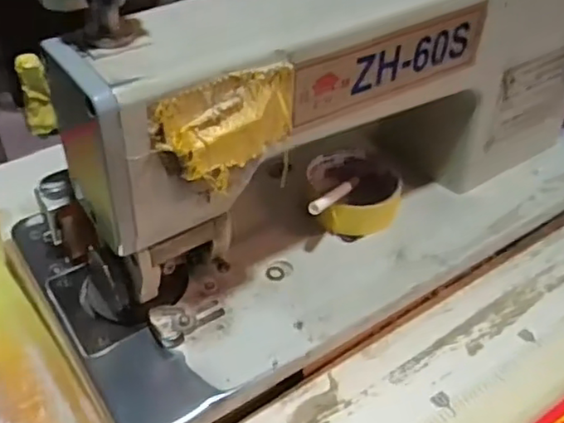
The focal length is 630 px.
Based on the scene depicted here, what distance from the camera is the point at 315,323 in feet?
1.51

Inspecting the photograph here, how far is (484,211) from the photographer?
560 mm

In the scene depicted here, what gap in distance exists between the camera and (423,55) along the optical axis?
435mm

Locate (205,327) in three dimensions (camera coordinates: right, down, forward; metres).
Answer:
(-0.055, 0.082, 0.449)

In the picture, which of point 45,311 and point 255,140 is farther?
point 45,311

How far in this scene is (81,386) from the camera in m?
0.43

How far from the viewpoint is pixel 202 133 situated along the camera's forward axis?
0.34 metres

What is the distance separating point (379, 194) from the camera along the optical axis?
1.862 ft

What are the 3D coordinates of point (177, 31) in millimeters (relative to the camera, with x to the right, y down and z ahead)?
(-60, -104, 356)

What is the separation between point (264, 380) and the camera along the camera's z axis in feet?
1.40

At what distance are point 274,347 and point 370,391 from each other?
91 mm

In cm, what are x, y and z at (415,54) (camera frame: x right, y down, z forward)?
(8.9, -10.6, 42.7)

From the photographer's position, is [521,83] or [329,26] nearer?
[329,26]

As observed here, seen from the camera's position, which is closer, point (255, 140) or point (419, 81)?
point (255, 140)

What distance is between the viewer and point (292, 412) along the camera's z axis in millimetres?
463

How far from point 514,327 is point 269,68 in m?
0.32

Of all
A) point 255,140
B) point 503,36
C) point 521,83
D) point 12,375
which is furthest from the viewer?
point 521,83

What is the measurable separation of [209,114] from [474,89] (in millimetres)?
256

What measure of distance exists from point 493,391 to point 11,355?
13.88 inches

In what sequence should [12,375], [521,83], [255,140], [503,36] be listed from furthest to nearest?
[521,83]
[503,36]
[12,375]
[255,140]

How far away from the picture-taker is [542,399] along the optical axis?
48.2 cm

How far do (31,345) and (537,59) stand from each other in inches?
17.92

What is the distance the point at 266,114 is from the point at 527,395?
29.3 cm
